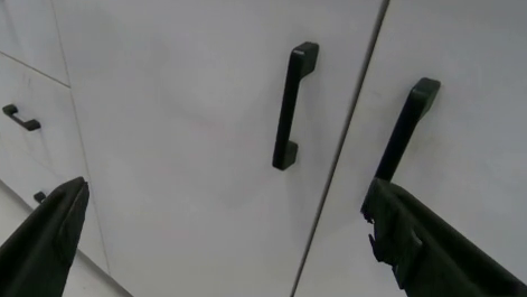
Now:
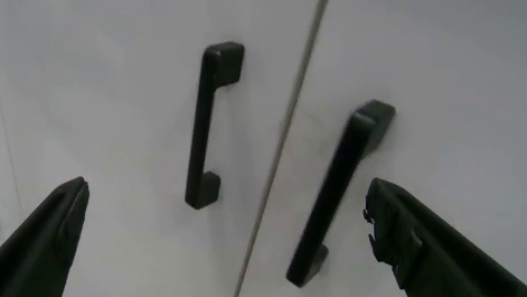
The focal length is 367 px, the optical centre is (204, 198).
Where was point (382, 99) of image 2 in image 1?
[431, 76]
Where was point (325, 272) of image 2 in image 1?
hidden
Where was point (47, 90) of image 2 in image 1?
[127, 88]
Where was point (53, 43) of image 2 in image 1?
[134, 49]
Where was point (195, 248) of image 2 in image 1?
[273, 204]
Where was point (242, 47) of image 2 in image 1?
[317, 46]
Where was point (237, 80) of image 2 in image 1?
[312, 71]
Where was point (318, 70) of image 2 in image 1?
[380, 59]
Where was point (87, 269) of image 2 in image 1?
[164, 237]
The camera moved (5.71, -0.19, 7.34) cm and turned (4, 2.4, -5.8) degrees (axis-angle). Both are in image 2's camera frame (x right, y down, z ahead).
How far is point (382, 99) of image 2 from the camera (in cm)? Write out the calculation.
In image 1: (431, 76)
Lens distortion: small
Without the rotation = (431, 76) rotated by (-4, -2.4, 5.8) degrees = (416, 128)
Parallax in x = 416 - 382 = 34 px
Pixels from centre = 416 - 204 = 212 px
Depth = (focal length · move right - pixels from centre · move ahead) / parallax = (367 · 5.71 - 212 · 7.34) / 34 = (2095.57 - 1556.08) / 34 = 539.49 / 34 = 15.9 cm
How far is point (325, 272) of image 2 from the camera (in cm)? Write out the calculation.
In image 1: hidden, so can't triangulate
Estimated depth ≈ 20.3 cm
